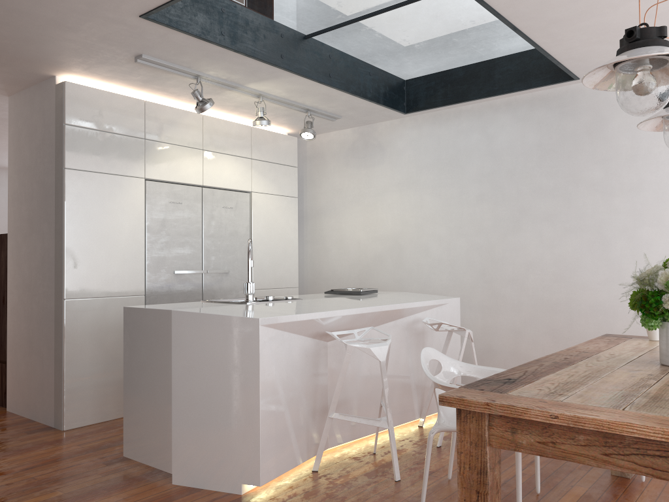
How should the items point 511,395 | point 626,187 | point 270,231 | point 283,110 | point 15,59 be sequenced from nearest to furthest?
point 511,395, point 15,59, point 626,187, point 283,110, point 270,231

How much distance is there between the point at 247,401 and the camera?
286 centimetres

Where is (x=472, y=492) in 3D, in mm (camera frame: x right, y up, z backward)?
(409, -719, -1725)

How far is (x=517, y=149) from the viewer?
4727 mm

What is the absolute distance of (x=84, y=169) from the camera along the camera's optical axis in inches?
164

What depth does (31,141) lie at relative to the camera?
4.39 meters

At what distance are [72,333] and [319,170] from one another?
2.98m

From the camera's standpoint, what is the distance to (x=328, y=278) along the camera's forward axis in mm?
5977

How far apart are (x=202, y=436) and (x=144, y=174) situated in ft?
7.78

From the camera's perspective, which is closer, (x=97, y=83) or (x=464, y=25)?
(x=464, y=25)

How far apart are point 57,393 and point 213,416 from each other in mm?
1765

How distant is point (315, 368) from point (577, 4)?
8.00ft

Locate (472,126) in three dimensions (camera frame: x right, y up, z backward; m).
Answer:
(1.18, 1.07, -4.98)

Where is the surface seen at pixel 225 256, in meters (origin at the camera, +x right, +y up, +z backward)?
(-0.98, -0.05, -5.17)

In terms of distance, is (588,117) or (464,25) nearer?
(464,25)

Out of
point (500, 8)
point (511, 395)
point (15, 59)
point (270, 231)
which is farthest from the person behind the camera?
point (270, 231)

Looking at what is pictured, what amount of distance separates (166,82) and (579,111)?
124 inches

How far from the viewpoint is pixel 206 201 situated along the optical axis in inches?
198

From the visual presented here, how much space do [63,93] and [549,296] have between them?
392 centimetres

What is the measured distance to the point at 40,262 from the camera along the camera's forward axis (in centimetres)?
426

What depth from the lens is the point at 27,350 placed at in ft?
14.4

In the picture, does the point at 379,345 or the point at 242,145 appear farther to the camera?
the point at 242,145

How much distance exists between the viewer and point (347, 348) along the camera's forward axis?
10.1ft
